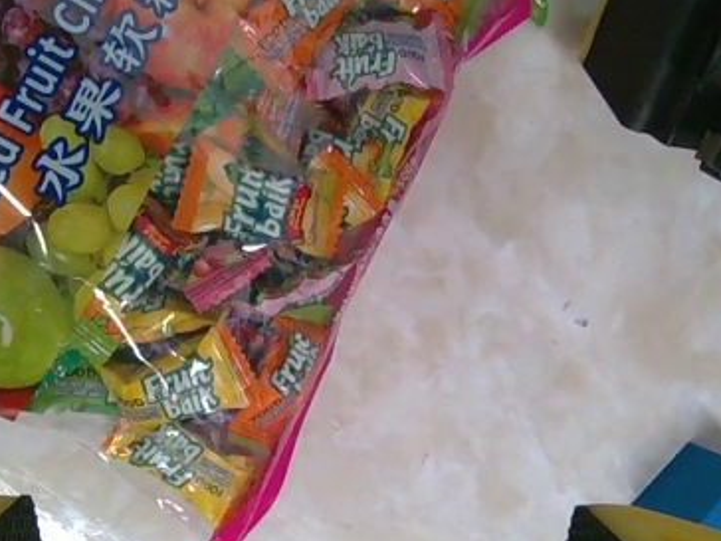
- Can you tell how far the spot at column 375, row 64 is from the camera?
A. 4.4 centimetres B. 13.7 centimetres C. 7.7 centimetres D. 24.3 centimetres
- D
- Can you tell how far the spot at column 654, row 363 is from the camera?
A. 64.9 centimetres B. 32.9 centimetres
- B
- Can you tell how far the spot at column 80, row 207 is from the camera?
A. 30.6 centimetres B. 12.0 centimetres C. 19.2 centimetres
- C
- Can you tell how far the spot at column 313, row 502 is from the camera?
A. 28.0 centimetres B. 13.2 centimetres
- A
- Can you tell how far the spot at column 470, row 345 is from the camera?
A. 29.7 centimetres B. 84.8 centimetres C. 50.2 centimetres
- A
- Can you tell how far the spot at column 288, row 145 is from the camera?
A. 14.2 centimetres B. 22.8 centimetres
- B
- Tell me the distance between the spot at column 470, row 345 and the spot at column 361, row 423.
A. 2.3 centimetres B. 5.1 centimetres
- B
